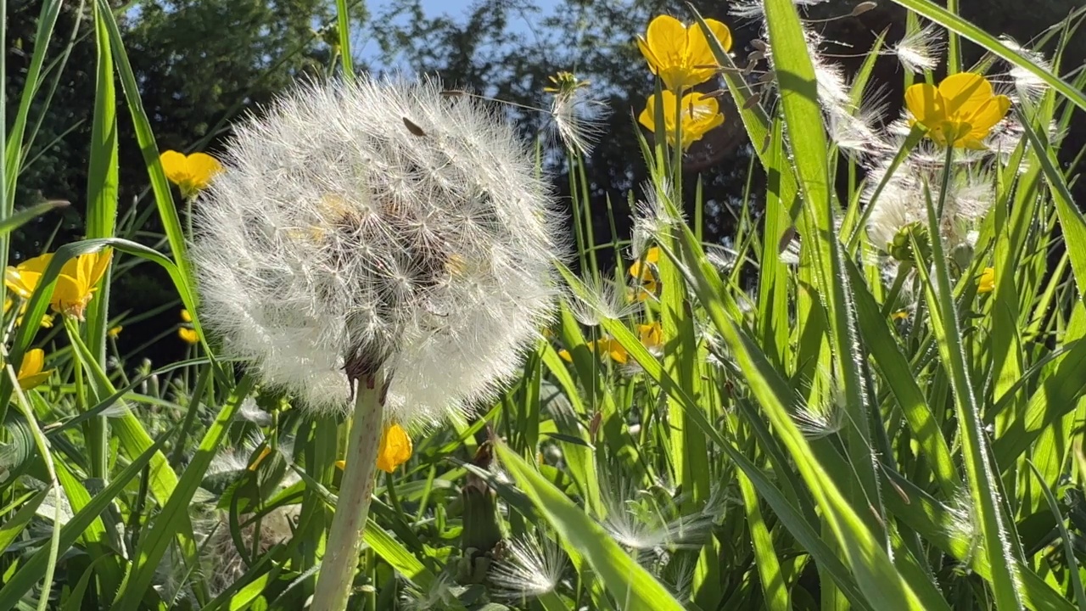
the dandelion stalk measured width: 4 mm.
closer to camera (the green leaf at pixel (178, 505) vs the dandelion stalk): The dandelion stalk.
